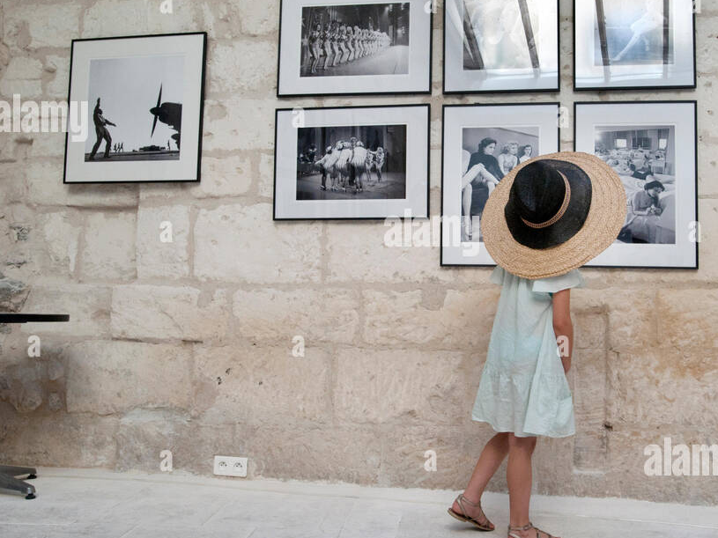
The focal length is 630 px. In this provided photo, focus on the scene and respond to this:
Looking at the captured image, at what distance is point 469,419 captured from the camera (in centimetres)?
317

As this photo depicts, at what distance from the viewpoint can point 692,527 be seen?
262 cm

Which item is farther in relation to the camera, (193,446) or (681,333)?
(193,446)

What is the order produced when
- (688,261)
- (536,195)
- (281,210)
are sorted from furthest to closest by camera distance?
(281,210) → (688,261) → (536,195)

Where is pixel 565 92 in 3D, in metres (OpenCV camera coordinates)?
(1.07, -0.92, 3.20)

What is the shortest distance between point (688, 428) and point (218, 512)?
226cm

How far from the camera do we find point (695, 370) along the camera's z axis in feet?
9.66

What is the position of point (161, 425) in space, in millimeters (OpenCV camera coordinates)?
(-1057, 853, 3583)

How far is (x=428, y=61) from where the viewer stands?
3.36m

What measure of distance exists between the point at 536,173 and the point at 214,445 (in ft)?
7.43

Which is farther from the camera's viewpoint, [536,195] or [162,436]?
[162,436]

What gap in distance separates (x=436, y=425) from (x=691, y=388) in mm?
1276

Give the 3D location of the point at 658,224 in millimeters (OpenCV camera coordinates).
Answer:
(1493, -220, 3015)

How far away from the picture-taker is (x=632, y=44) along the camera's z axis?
3111 mm

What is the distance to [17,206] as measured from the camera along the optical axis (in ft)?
13.0

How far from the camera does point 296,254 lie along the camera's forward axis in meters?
3.49

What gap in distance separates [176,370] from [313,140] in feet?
4.80

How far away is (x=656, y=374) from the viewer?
299cm

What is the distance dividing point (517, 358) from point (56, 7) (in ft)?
11.2

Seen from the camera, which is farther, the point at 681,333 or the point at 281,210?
the point at 281,210

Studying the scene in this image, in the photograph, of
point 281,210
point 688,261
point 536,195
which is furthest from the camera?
point 281,210

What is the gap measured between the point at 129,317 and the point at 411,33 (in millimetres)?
2197

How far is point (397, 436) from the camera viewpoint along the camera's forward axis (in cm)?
327
